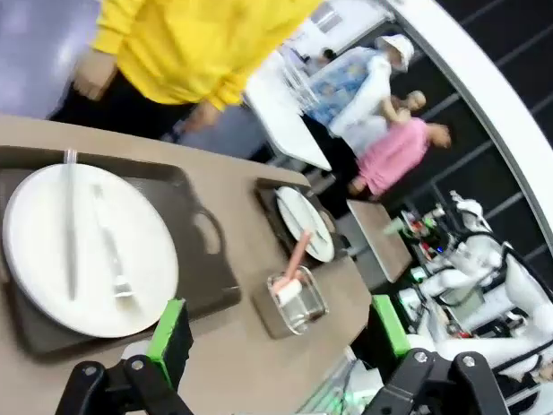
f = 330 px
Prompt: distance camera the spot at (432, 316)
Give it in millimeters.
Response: 2139

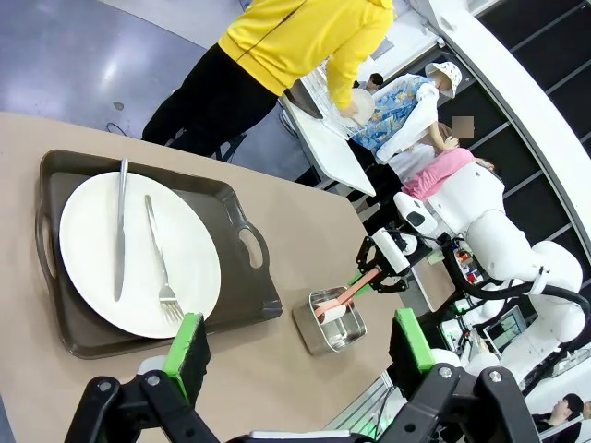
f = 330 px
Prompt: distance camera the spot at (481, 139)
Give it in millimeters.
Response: 3582

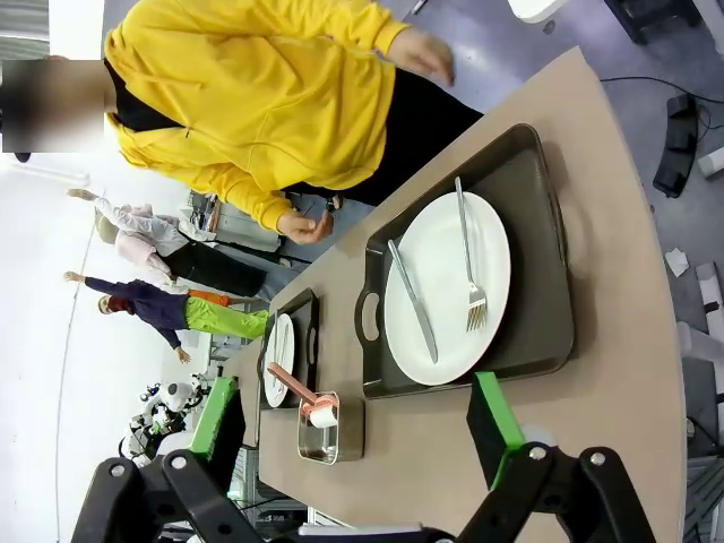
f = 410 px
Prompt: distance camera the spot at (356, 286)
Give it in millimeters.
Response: 797

